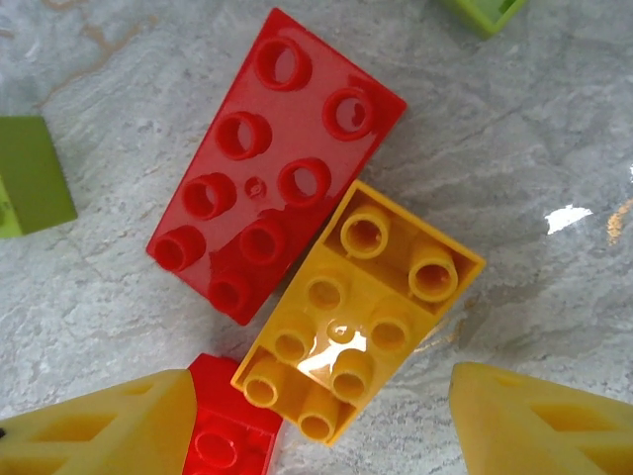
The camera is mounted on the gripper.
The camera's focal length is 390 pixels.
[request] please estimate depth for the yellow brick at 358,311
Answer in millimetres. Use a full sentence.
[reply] Relative to the camera, the yellow brick at 358,311 sits at a depth of 86 millimetres.
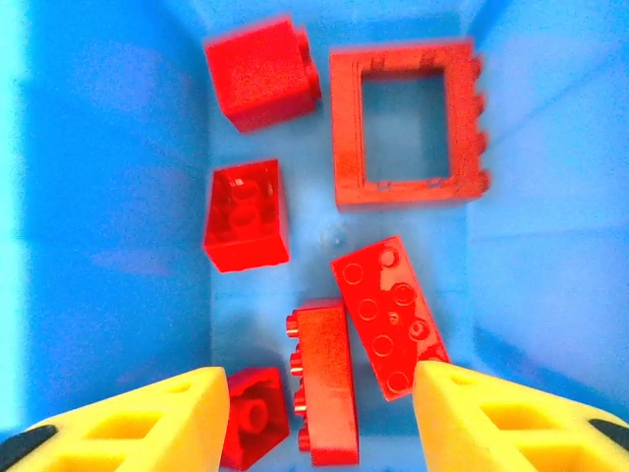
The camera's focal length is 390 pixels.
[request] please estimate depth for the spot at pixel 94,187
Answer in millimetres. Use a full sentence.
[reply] Relative to the camera, the spot at pixel 94,187 sits at a depth of 107 millimetres.
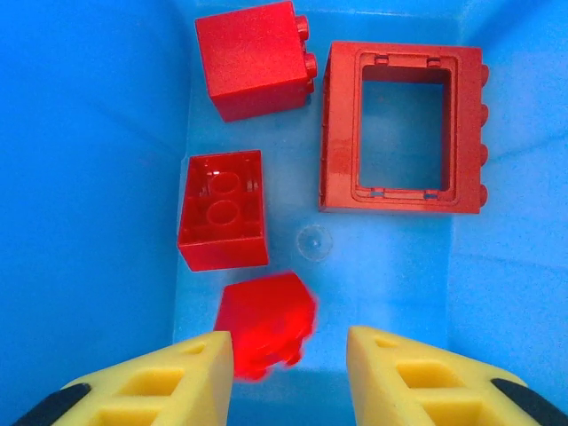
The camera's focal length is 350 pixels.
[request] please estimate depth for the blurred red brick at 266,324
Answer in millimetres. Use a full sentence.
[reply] Relative to the camera, the blurred red brick at 266,324 sits at a depth of 123 millimetres.
